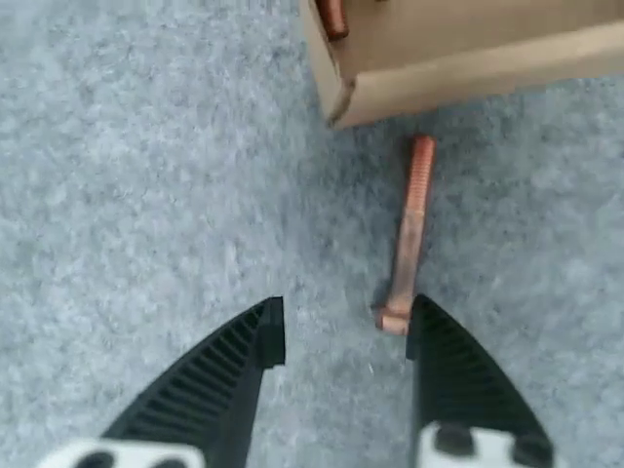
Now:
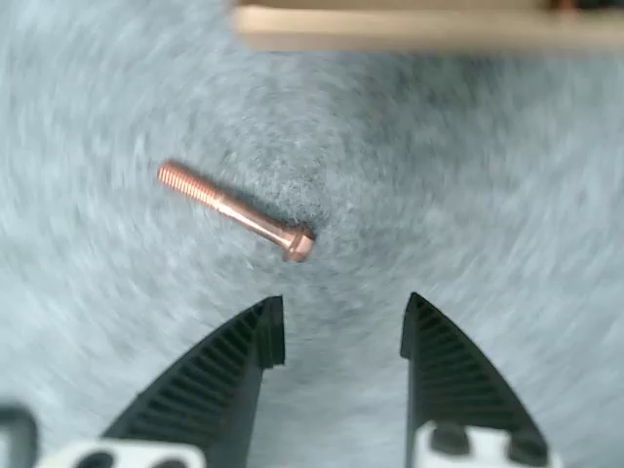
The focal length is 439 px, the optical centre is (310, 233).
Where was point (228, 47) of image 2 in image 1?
[311, 129]
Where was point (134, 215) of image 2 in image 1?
hidden
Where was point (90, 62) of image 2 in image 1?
[168, 176]
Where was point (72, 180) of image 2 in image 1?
[162, 305]
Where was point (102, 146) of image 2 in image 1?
[190, 261]
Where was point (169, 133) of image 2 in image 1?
[259, 233]
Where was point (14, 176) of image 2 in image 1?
[99, 313]
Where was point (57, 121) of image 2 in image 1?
[139, 244]
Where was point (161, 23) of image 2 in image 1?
[237, 121]
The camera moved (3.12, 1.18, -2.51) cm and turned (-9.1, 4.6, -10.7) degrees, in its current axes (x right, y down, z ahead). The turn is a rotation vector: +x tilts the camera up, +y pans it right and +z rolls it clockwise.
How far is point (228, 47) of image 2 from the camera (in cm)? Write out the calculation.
In image 1: (311, 129)
Lens distortion: small
Corrected for the turn = (311, 129) rotated by (9.1, -4.6, 10.7) degrees = (302, 51)
Parallax in x = 302 - 228 = 74 px
Pixels from centre = 302 - 310 = -8 px
Depth = (focal length × move right - pixels from centre × move ahead) / parallax = (439 × 3.12 - (-8) × (-2.51)) / 74 = (1369.68 - 20.08) / 74 = 1349.6 / 74 = 18.2 cm
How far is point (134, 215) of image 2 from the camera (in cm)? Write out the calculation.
In image 1: hidden, so can't triangulate
Estimated depth ≈ 20.4 cm
